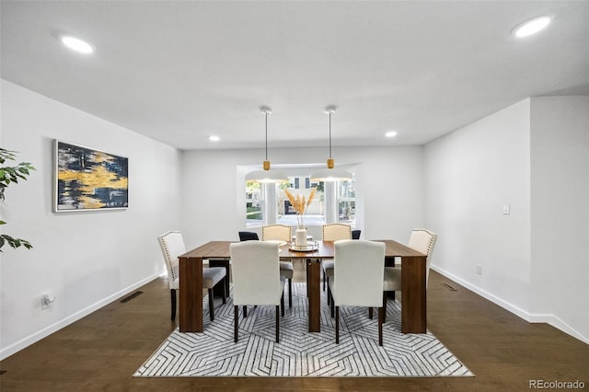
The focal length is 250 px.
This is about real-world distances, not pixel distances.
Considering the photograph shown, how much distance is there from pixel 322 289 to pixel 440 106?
2.81 m

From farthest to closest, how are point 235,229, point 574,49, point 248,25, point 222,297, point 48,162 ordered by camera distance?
1. point 235,229
2. point 222,297
3. point 48,162
4. point 574,49
5. point 248,25

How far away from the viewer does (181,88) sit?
2291mm

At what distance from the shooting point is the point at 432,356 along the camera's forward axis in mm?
2074

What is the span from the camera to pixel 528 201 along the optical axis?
2.61 meters

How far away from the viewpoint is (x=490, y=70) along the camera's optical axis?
2.01 metres

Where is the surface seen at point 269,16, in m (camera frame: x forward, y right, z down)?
(1.39, -0.14, -0.98)

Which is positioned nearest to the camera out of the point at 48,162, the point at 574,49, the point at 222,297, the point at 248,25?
the point at 248,25

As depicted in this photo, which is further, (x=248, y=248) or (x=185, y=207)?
(x=185, y=207)

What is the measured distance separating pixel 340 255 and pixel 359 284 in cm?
33

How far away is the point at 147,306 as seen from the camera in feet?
10.1

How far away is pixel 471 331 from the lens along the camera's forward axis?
244 cm

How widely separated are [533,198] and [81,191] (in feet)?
15.6

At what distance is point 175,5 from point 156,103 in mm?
1545

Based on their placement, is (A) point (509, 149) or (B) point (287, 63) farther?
(A) point (509, 149)

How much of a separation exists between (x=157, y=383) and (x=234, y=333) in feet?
2.41

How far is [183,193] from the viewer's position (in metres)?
5.11

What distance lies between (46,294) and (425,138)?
5.29 m

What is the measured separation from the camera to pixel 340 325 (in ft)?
8.66

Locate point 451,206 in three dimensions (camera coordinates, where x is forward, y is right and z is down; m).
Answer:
(3.96, 2.44, 0.16)

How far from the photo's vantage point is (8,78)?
2076mm

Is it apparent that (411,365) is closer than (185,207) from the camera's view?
Yes

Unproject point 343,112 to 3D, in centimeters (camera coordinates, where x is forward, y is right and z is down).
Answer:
(298, 58, -98)
